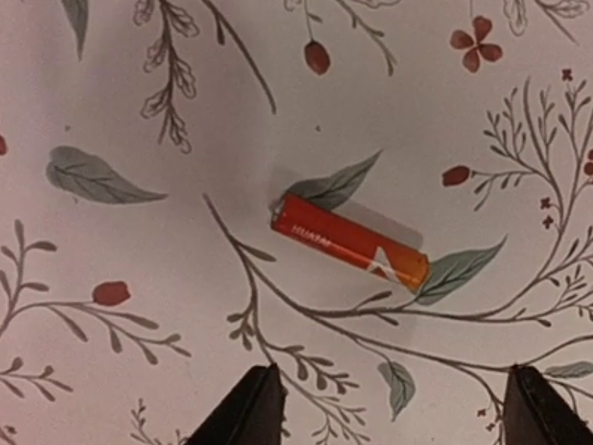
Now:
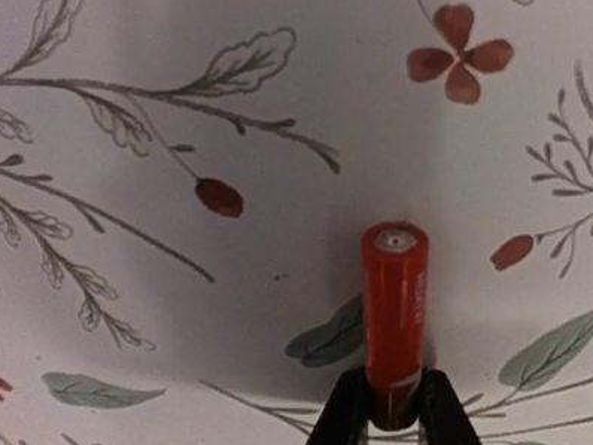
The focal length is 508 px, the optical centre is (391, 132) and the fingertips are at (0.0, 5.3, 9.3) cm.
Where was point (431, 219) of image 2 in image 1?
[423, 129]
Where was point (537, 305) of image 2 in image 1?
[454, 226]
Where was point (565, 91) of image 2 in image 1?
[517, 89]
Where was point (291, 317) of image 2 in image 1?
[307, 163]
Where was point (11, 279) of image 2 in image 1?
[107, 48]
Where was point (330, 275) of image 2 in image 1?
[348, 140]
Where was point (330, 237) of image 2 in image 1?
[363, 112]
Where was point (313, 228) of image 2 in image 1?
[358, 103]
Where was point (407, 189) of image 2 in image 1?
[419, 103]
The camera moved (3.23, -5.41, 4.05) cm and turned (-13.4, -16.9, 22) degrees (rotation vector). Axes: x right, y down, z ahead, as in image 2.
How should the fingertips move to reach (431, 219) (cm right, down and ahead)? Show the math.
In image 1: (423, 129)
Lens distortion: small
Corrected for the turn = (423, 129) rotated by (13.4, 16.9, -22) degrees = (553, -38)
Parallax in y = -38 - 219 = -257 px
Pixels from centre = -38 - 132 = -170 px
Depth = (focal length × move down - pixels from centre × move ahead) / parallax = (508 × (-5.41) - (-170) × 4.05) / (-257) = (-2748.28 - (-688.5)) / (-257) = -2059.78 / (-257) = 8.0 cm
Right of the camera = (x - centre x) × depth / focal length = (431 - 391) × 8.0 / 508 = 0.6 cm
Down from the camera = (y - centre y) × depth / focal length = (219 - 132) × 8.0 / 508 = 1.4 cm
Offset = (right, down, depth) - fingertips = (0.6, 1.4, 8.0) - (0.0, 5.3, 9.3) = (0.6, -3.9, -1.3) cm
Would closing now pinch that exact spot? no
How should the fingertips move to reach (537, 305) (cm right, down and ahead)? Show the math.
In image 1: (454, 226)
Lens distortion: large, but it has little effect on this depth
Corrected for the turn = (454, 226) rotated by (13.4, 16.9, -22) degrees = (623, 48)
Parallax in y = 48 - 305 = -257 px
Pixels from centre = 48 - 132 = -84 px
Depth = (focal length × move down - pixels from centre × move ahead) / parallax = (508 × (-5.41) - (-84) × 4.05) / (-257) = (-2748.28 - (-340.2)) / (-257) = -2408.08 / (-257) = 9.4 cm
Right of the camera ≈ 2.9 cm
Down from the camera ≈ 3.4 cm
Offset = (right, down, depth) - fingertips = (2.9, 3.4, 9.4) - (0.0, 5.3, 9.3) = (2.9, -1.9, 0.1) cm
Would closing now pinch that exact spot? maybe
